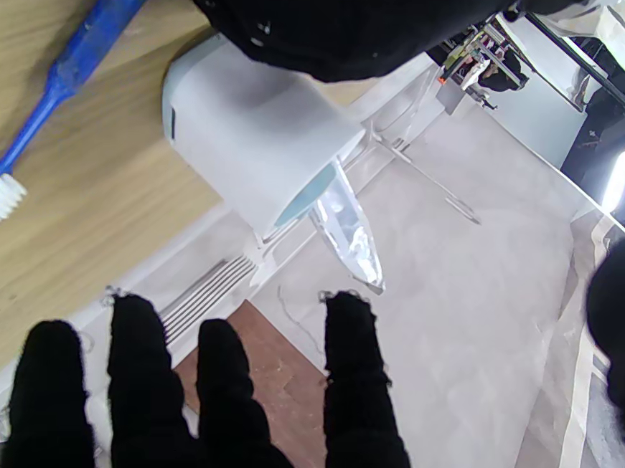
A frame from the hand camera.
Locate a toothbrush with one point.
(66,70)

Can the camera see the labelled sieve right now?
no

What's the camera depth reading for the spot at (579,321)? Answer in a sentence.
From the lens, the spot at (579,321) is about 847mm away.

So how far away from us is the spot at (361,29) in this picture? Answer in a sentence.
The camera is separated from the spot at (361,29) by 161mm.

